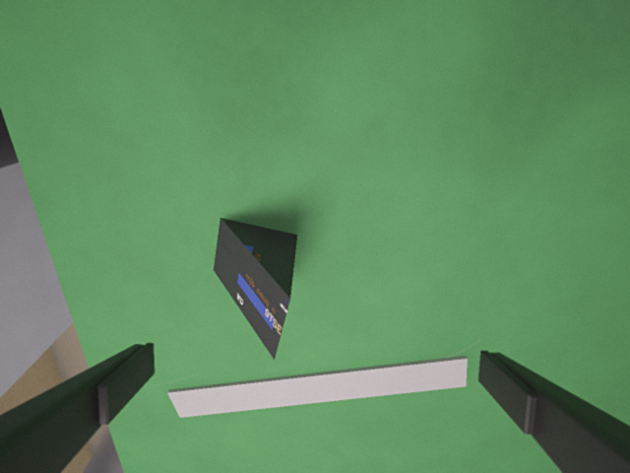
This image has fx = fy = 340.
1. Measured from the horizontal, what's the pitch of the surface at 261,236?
90 deg
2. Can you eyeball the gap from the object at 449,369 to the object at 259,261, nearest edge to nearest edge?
9 cm
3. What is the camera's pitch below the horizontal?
64 deg
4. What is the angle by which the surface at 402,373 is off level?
0 deg
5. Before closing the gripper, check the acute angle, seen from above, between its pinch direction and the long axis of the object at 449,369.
10 deg
